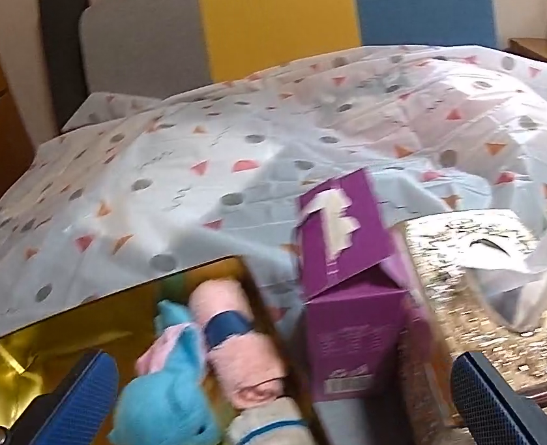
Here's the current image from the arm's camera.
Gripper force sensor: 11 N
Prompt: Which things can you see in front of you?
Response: I can see a gold container with soft pink and blue items in it, a purple box, a shiny textured container and a patterned sheet.

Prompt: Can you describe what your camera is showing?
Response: A gold container holding soft pink and blue items sits beside a purple box and a shiny, textured container, with a pale patterned sheet behind them and dark gripper fingers at the bottom corners.

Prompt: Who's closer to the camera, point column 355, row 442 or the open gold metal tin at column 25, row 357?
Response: point column 355, row 442

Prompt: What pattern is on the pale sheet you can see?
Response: Scattered triangles and dots

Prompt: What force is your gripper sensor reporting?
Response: My gripper force sensor reads 11 N.

